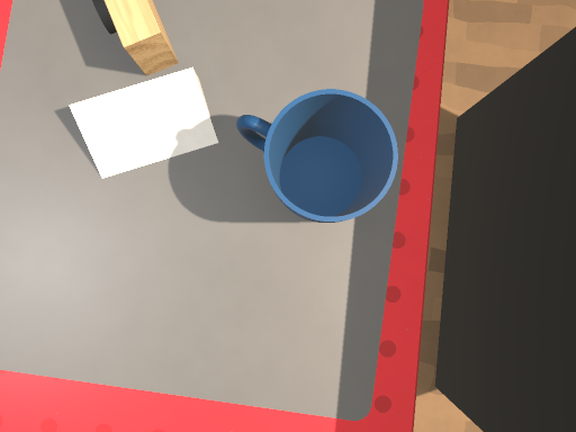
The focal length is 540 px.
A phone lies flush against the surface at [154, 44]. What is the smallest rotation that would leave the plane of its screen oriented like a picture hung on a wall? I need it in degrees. Roughly 0°.
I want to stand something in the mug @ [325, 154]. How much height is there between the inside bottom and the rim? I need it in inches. Roughly 4.3 in.
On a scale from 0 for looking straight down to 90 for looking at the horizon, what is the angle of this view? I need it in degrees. Roughly 3°.
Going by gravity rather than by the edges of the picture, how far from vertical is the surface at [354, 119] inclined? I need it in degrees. Roughly 3°.
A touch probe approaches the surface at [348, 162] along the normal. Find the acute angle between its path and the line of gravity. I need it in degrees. Roughly 0°.
